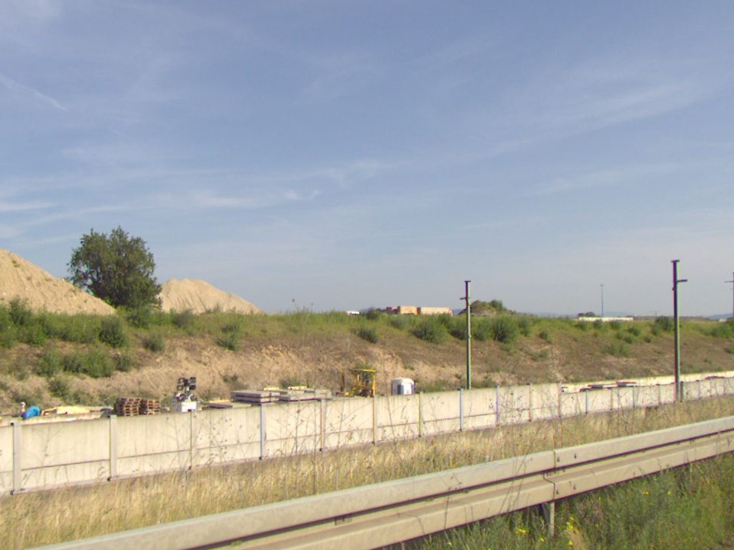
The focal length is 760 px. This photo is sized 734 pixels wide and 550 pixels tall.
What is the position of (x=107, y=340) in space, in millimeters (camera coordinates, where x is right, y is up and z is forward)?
(-18299, -4403, 51222)

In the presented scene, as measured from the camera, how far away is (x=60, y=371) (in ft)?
150

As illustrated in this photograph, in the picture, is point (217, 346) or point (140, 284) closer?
point (217, 346)

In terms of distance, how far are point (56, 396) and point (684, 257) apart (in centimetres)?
3673

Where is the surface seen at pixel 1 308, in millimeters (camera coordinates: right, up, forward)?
(-29384, -2456, 57402)

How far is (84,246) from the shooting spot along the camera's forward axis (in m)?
75.4

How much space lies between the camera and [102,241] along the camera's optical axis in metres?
76.8

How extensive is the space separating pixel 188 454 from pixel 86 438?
3.10m

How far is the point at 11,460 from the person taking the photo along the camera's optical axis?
1592 centimetres

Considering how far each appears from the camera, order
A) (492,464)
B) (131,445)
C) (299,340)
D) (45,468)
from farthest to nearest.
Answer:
(299,340)
(131,445)
(45,468)
(492,464)

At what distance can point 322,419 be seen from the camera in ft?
77.0

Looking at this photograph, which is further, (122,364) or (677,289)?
(122,364)

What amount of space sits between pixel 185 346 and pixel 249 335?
7.22 m

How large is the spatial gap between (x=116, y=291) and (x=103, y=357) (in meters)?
28.1

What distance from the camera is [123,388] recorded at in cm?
4707

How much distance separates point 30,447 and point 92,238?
64.7 meters

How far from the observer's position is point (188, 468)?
19554 millimetres

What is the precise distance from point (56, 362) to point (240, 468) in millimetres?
29588

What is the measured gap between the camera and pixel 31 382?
143ft

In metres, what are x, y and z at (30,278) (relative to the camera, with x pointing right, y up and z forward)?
(-30.44, -0.20, 65.11)

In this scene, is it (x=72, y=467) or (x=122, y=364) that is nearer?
(x=72, y=467)

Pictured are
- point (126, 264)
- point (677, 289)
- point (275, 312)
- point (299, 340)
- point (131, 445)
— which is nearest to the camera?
point (131, 445)

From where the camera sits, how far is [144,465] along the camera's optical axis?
18533 mm
